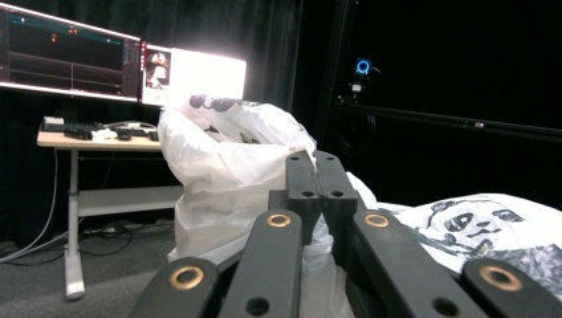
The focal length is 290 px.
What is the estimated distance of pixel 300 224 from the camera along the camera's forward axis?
0.233 feet

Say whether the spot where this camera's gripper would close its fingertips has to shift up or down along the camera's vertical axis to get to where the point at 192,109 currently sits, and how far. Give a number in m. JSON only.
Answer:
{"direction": "up", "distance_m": 0.037}

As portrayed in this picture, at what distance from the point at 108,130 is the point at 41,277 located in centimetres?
79.9

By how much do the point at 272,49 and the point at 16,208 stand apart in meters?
1.944

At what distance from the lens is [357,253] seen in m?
0.073

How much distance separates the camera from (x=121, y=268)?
60.85 inches

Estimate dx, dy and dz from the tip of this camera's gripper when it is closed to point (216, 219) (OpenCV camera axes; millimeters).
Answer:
(-38, 18, 11)

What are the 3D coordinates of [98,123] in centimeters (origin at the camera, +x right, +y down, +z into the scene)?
(-102.8, -20.3, 160.4)

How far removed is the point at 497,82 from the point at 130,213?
213.7 centimetres

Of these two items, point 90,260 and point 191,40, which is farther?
point 191,40

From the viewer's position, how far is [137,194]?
171.7 cm

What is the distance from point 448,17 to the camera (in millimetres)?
1074

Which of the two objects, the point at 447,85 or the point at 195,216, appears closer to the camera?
the point at 195,216

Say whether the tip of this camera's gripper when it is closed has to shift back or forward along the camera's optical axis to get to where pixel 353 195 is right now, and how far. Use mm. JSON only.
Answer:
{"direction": "back", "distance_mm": 31}

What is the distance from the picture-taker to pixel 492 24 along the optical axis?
0.959 metres

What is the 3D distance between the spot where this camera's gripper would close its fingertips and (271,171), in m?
0.019

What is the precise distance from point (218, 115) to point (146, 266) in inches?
67.59

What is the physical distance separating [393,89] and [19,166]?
6.334ft

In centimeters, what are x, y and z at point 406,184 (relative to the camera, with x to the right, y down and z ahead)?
(52.3, 10.5, 120.8)

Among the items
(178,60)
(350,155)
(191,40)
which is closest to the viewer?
(350,155)

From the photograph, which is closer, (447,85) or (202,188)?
(202,188)

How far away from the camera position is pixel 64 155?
157.4cm

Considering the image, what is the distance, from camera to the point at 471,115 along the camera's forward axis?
3.266 ft

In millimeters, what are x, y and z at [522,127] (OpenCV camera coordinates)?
(739, -99, 875)

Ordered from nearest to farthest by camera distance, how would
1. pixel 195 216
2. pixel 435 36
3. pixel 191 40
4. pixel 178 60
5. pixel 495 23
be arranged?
pixel 195 216 < pixel 495 23 < pixel 435 36 < pixel 178 60 < pixel 191 40

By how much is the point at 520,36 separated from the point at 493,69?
0.110 meters

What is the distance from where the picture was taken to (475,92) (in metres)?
0.991
